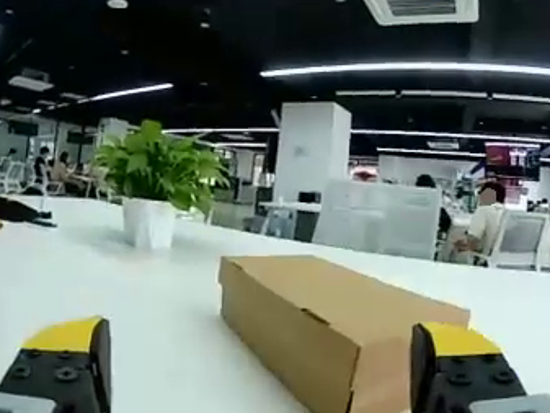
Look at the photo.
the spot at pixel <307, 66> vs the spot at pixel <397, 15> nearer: spot at pixel <397, 15>
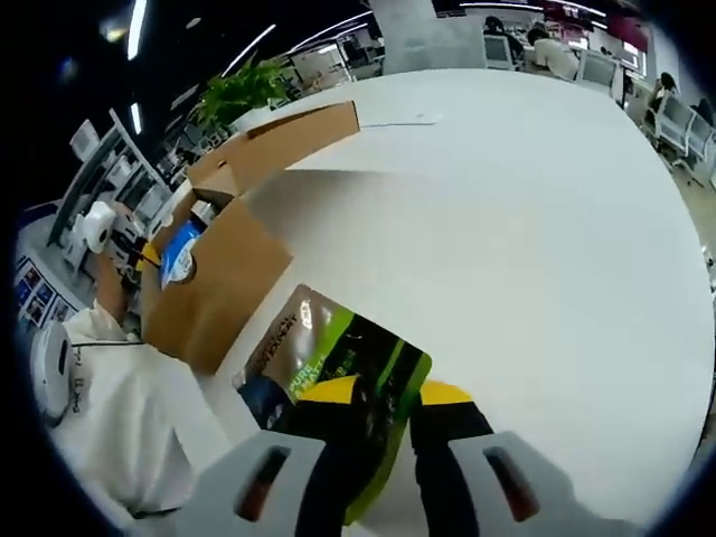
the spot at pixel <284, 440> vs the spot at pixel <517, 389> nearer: spot at pixel <284, 440>
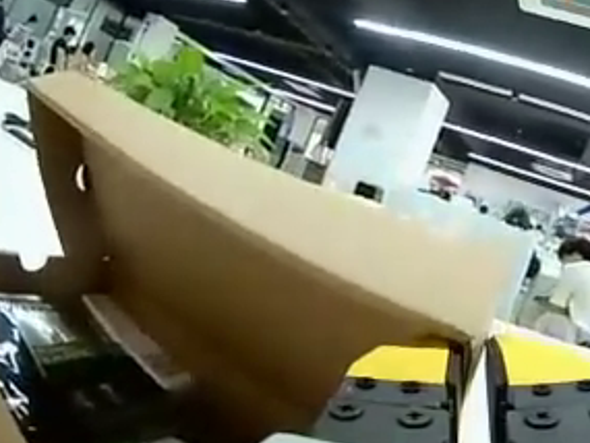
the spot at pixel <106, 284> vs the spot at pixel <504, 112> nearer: spot at pixel <106, 284>
